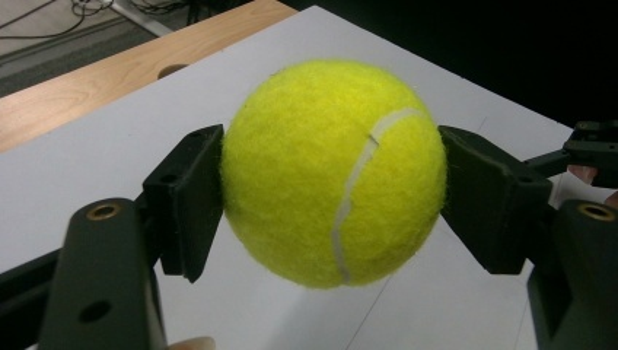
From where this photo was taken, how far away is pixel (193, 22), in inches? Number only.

67.3

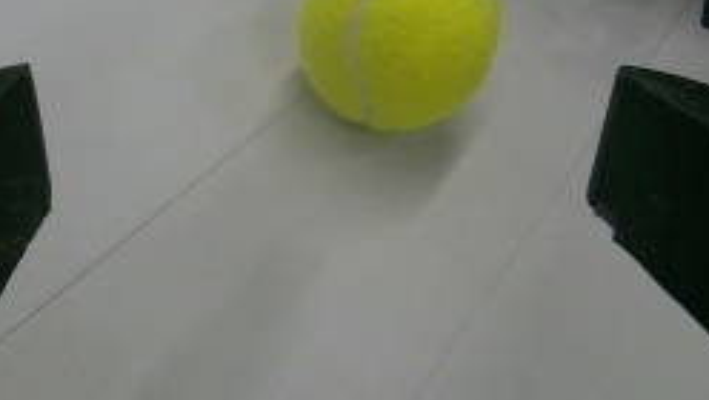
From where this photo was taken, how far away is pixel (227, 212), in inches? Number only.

7.6

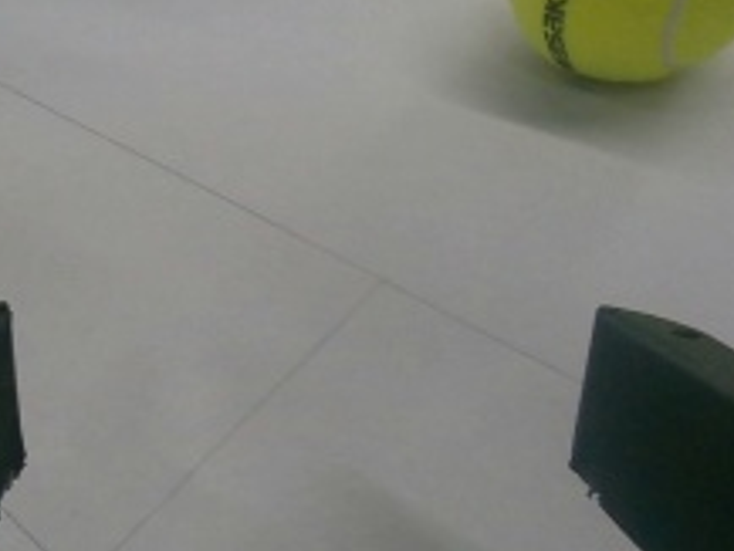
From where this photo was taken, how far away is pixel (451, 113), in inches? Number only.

8.6

